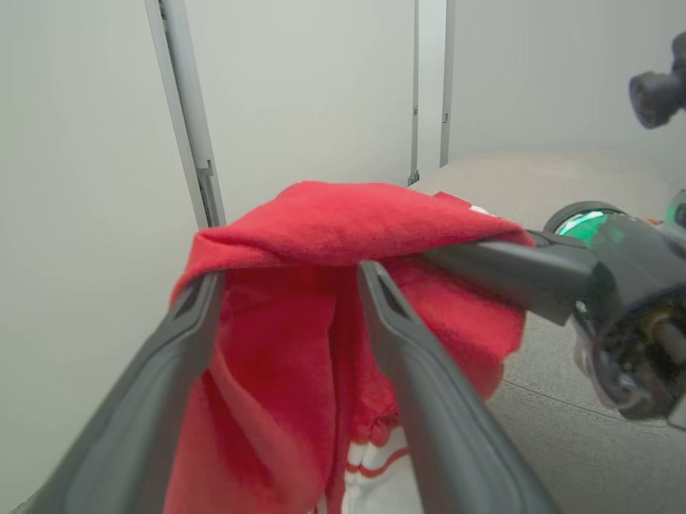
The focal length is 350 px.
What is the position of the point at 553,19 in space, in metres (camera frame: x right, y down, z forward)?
(0.644, -0.728, 1.094)

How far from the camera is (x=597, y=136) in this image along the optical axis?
115.3 cm

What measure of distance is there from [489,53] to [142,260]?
132.4cm

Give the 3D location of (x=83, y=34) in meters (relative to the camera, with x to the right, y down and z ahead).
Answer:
(-0.374, -0.325, 0.446)

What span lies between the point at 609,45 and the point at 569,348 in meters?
1.100

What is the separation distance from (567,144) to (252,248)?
140.6cm

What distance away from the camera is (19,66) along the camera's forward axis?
0.389 m

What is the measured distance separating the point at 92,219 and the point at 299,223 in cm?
55.3

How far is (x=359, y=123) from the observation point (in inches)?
45.24

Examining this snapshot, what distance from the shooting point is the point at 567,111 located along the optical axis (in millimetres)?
1177

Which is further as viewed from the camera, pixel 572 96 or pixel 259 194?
pixel 572 96

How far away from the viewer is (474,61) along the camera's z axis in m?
1.310

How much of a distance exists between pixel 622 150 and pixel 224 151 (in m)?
1.177

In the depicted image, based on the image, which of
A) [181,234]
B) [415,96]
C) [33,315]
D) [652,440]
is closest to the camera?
[652,440]

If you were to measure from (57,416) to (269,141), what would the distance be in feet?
2.243

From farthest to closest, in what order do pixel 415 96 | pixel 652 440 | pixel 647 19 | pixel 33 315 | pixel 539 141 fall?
pixel 415 96 → pixel 539 141 → pixel 647 19 → pixel 33 315 → pixel 652 440

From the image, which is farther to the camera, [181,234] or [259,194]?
[259,194]

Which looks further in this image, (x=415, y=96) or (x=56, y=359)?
(x=415, y=96)

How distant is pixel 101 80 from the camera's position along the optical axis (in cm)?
47.9

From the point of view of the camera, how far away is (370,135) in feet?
4.017

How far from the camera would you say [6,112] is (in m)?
0.389

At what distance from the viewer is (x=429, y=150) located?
5.223ft

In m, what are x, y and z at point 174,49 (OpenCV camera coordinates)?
(-0.300, -0.373, 0.577)
